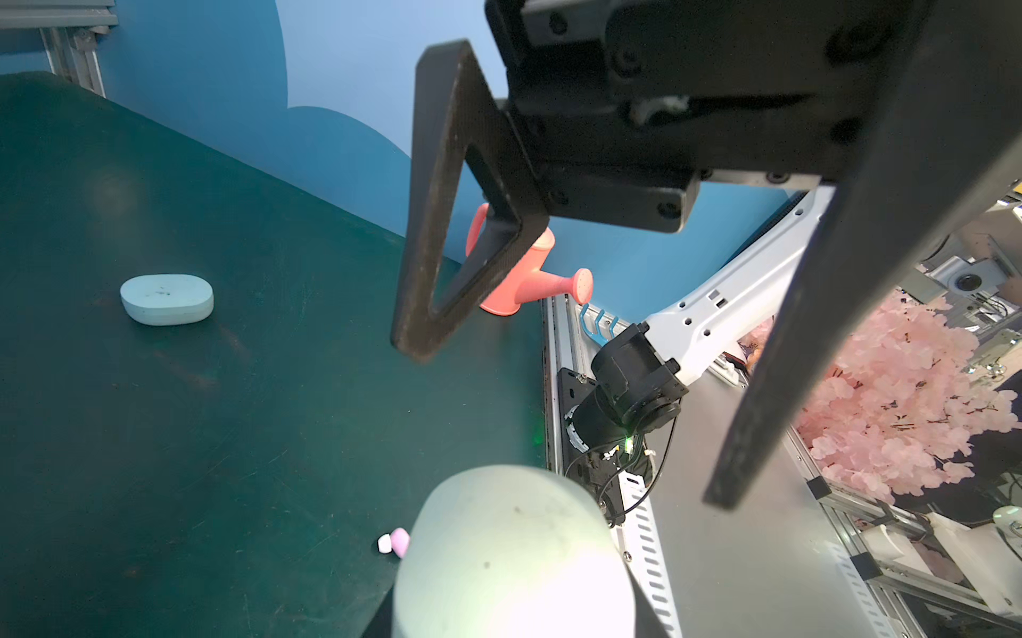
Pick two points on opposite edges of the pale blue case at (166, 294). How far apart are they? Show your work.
Actual size ≈ 4.4 cm
Opposite edges: (165, 273), (168, 325)
Apparent size = √((168 − 165)² + (325 − 273)²) = 52 px
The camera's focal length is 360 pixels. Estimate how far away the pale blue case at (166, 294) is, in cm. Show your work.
Depth = focal length × actual size / apparent size = 360 × 4.4 / 52 = 30.5 cm
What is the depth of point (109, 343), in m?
0.277
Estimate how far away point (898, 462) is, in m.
0.653
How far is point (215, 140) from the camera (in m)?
0.504
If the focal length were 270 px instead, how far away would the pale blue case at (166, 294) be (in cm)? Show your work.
Depth = focal length × actual size / apparent size = 270 × 4.4 / 52 = 22.8 cm
